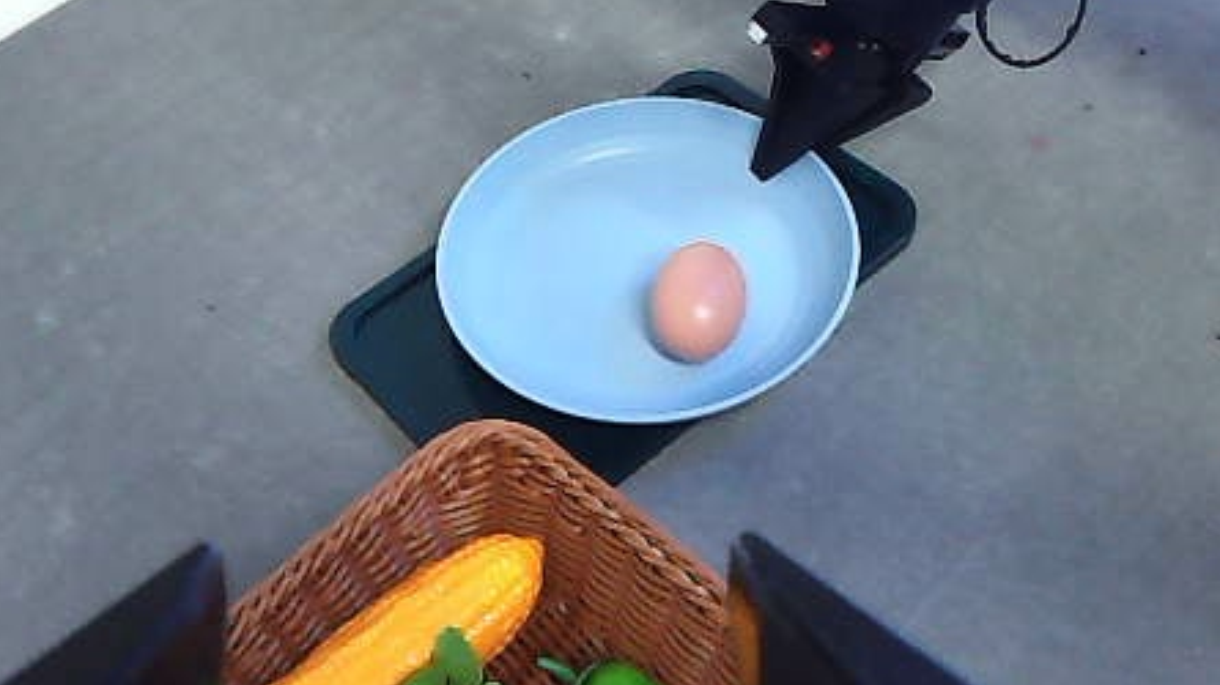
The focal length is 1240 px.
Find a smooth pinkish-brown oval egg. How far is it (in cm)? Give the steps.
Location: (700, 286)
Endpoints: (651, 302), (744, 302)
Size in pixels = 744 - 651 = 93 px
True size ≈ 4.4 cm
Depth = focal length * true size / size in pixels = 1240 * 4.4 / 93 = 58.7 cm
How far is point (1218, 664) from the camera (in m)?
0.482
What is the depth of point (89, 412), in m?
0.628
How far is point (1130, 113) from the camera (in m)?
0.663
